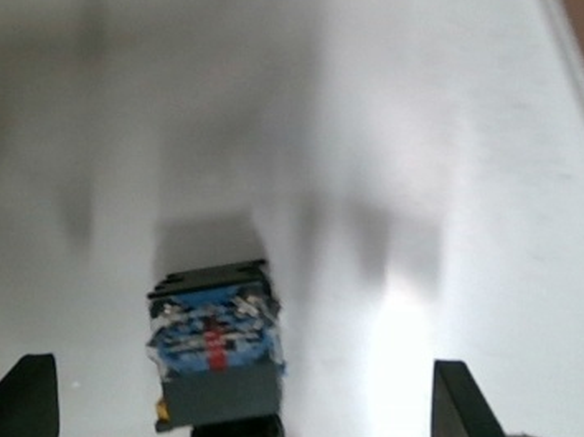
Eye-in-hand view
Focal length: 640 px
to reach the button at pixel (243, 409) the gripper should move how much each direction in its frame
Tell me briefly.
Roughly 0.4 centimetres to the left, 2.4 centimetres down and 2.5 centimetres forward.
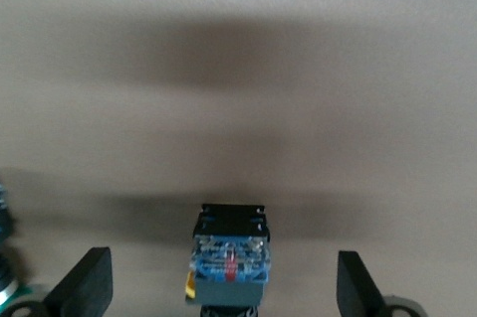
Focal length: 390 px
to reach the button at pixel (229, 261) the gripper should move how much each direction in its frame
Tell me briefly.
Roughly 0.0 centimetres to the right, 0.5 centimetres down and 0.9 centimetres forward.
